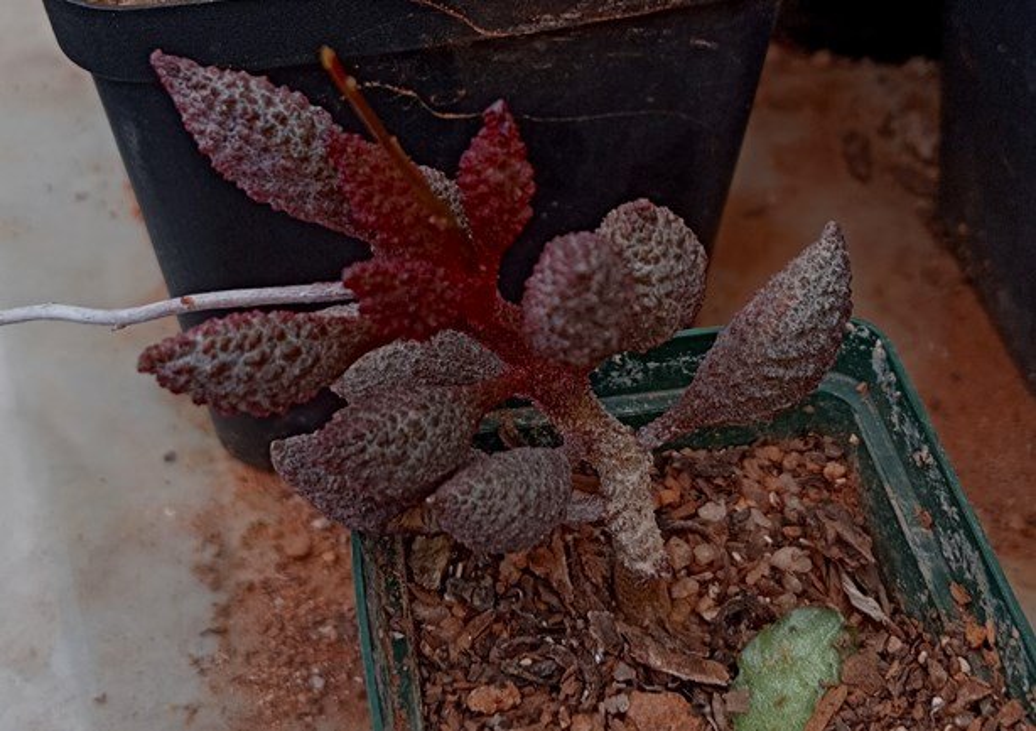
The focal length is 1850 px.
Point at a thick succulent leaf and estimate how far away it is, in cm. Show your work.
Position in the image: (260, 358)
Endpoints: (142, 372), (375, 341)
Size in pixels = sqrt((375 - 142)^2 + (372 - 341)^2) = 235 px
Actual size: about 2.6 cm
Distance from the camera = focal length * actual size / size in pixels = 1850 * 2.6 / 235 = 20.5 cm
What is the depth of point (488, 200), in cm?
20.7
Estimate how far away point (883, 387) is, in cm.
28.0
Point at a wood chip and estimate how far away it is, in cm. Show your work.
Position in the image: (674, 659)
Endpoints: (620, 630), (729, 682)
Size in pixels = sqrt((729 - 620)^2 + (682 - 630)^2) = 121 px
Actual size: about 1.7 cm
Distance from the camera = focal length * actual size / size in pixels = 1850 * 1.7 / 121 = 26.0 cm
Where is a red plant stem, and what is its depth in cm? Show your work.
Position in the image: (584, 436)
Endpoints: (496, 294), (665, 571)
Size in pixels = sqrt((665 - 496)^2 + (571 - 294)^2) = 324 px
Actual size: about 4.2 cm
Distance from the camera = focal length * actual size / size in pixels = 1850 * 4.2 / 324 = 24.0 cm
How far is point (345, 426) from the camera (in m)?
0.21
